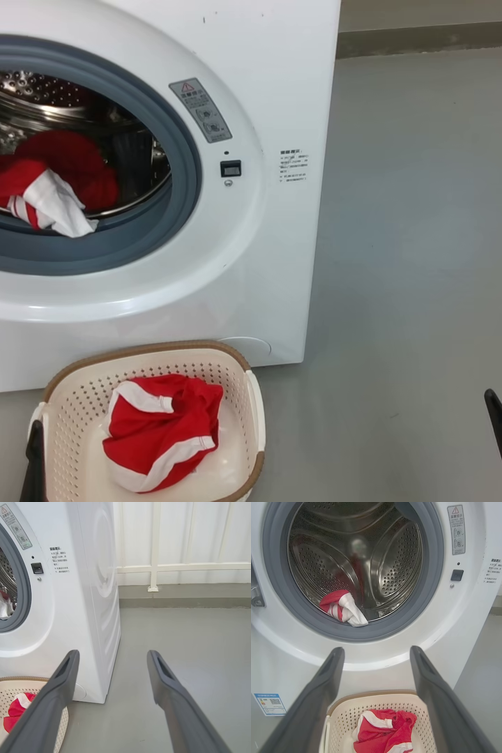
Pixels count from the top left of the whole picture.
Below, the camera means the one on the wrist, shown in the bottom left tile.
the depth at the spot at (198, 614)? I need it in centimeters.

113.3 cm, roughly.

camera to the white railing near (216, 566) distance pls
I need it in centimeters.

Depth: 119.1 cm.

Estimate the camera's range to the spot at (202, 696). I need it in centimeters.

The depth is 61.5 cm.

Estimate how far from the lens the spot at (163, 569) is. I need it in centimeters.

Its depth is about 124.6 cm.

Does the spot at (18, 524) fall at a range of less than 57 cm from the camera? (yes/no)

Yes

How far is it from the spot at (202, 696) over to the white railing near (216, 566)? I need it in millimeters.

Somewhere around 913 mm.

